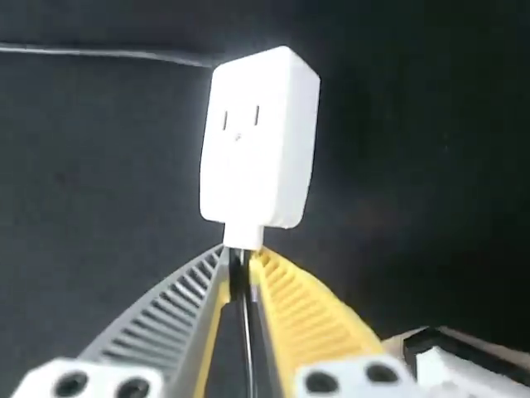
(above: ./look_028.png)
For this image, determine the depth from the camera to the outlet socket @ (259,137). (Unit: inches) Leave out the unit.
4.4
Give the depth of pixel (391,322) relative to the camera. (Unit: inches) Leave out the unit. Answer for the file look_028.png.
6.2
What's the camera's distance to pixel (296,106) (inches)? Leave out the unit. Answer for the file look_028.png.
4.5
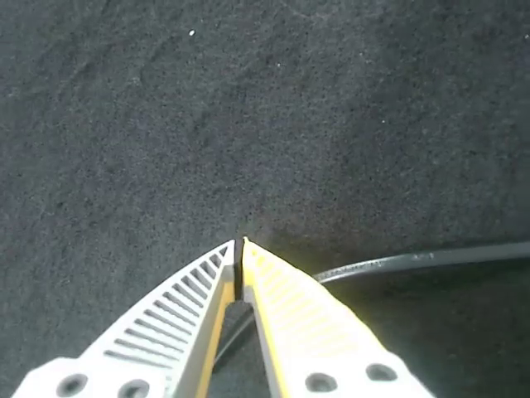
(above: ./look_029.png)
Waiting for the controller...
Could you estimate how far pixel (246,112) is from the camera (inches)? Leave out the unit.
5.4
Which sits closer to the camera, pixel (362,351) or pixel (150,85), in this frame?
pixel (362,351)
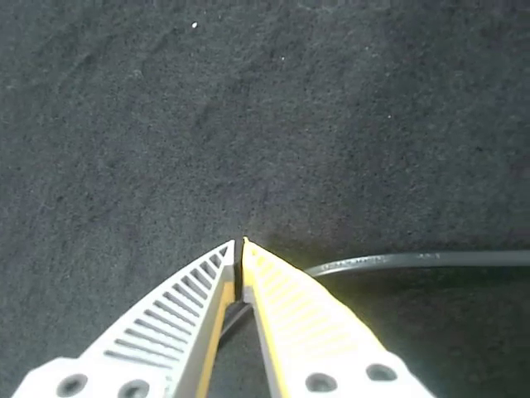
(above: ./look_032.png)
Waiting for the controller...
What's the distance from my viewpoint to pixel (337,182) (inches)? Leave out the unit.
5.0
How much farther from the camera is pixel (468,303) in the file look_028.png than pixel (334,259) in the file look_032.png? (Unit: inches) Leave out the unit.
1.0
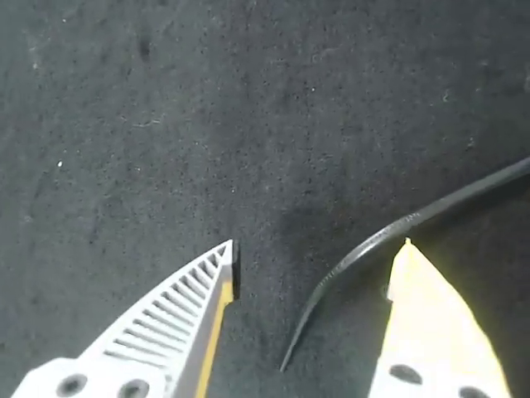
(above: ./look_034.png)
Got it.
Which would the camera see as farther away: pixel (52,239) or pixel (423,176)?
pixel (52,239)
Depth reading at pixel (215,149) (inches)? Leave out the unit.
5.8
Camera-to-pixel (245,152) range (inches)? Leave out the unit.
5.7
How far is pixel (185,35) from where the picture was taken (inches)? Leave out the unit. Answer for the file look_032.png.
5.7
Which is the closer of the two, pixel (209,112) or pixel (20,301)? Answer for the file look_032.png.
pixel (209,112)
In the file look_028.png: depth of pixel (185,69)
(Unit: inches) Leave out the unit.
5.5
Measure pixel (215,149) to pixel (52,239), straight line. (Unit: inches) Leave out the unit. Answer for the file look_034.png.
3.3
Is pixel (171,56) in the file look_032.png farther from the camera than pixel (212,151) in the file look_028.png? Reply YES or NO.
YES
